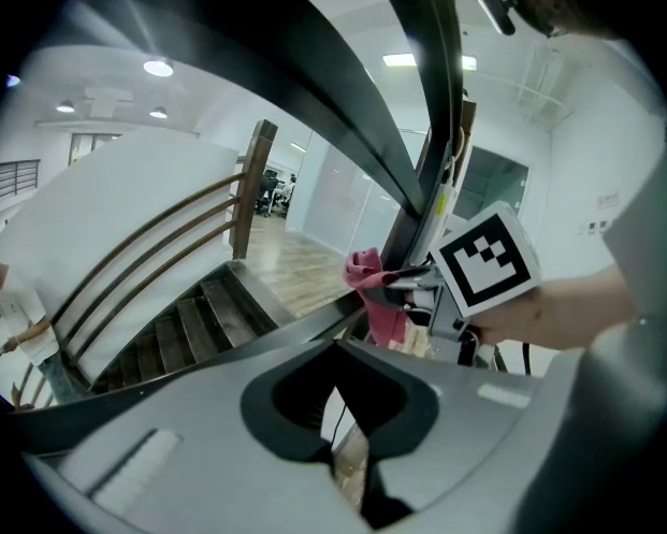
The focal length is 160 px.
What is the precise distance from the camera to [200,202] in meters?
0.932

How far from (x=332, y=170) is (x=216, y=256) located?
2406mm

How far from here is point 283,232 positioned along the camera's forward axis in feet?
8.945

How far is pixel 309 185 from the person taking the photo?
2769mm

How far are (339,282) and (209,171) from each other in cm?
148.3

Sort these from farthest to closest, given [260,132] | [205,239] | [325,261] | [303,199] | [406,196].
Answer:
[303,199], [325,261], [205,239], [260,132], [406,196]

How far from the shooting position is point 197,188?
2.876ft

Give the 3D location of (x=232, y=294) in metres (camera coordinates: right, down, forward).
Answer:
(-0.774, 0.218, 1.122)

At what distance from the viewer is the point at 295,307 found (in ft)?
3.416

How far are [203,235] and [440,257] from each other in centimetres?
147.4

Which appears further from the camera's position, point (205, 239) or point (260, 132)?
point (205, 239)

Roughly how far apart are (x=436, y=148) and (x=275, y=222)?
11.462 feet

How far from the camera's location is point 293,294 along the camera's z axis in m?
1.172

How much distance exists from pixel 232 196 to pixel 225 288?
75.0 centimetres

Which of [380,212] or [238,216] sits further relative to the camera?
[380,212]

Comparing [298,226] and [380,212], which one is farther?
[298,226]

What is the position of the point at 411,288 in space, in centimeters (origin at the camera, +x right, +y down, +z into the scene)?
(7.4, 2.1, 14.4)

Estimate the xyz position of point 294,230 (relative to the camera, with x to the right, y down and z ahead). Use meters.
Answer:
(-0.749, -0.707, 3.040)

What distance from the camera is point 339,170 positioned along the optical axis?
2574 millimetres

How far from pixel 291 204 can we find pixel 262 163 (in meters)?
1.676

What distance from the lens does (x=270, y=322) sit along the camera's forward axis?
919 mm

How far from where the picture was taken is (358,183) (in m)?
2.427

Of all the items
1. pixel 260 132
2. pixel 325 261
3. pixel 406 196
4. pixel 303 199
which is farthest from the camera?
pixel 303 199
